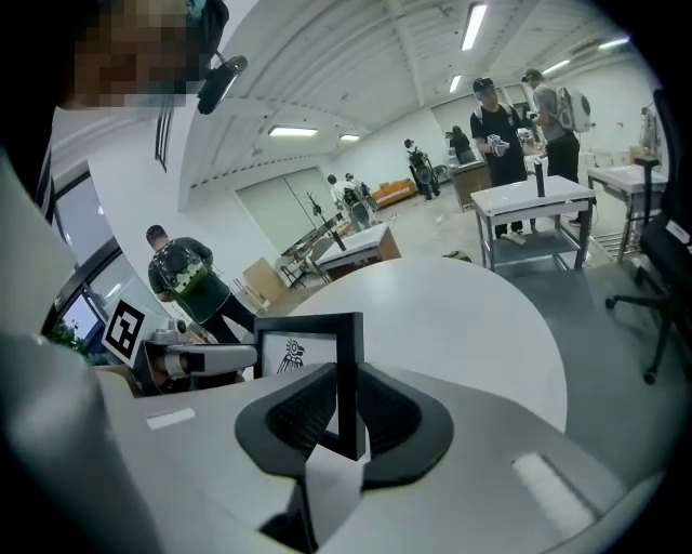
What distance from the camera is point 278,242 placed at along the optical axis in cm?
377.4

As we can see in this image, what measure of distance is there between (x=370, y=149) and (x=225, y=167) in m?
4.346

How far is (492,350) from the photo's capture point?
0.415 feet

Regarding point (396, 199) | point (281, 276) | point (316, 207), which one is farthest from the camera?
point (396, 199)

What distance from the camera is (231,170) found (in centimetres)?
258.4

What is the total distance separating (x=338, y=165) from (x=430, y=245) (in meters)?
4.956

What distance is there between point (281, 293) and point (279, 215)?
199.4cm

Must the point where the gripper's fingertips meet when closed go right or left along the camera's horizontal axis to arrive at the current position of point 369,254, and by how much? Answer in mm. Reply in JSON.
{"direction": "right", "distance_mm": 171}

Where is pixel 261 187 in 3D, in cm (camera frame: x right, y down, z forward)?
(-211.5, -227.3, 347.9)

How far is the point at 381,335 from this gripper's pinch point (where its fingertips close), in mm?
136

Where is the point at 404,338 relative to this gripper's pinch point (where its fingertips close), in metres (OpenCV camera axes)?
(0.084, 0.025, 0.096)

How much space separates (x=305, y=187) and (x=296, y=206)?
82.4 cm

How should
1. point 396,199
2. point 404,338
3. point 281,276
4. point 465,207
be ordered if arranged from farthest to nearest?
point 396,199 → point 281,276 → point 465,207 → point 404,338

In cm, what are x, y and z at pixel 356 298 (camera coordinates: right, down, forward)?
(2.0, 3.9, 33.1)

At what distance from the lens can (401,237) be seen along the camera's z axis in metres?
2.831

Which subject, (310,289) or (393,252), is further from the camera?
(310,289)

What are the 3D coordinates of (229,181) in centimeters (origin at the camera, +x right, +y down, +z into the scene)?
(-248.2, -208.8, 273.3)

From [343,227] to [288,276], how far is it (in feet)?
6.112

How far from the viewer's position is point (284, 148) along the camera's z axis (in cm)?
312.7

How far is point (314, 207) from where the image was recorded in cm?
430.5

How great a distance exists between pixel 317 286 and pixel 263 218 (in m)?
2.175

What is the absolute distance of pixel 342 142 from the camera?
439.2 centimetres

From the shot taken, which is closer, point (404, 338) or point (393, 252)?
point (404, 338)

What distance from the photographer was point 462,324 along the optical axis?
170 millimetres

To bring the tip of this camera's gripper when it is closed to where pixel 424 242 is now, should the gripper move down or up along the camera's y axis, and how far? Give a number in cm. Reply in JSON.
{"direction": "up", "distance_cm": 59.9}

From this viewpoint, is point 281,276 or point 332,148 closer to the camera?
point 281,276

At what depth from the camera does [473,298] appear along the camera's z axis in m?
0.184
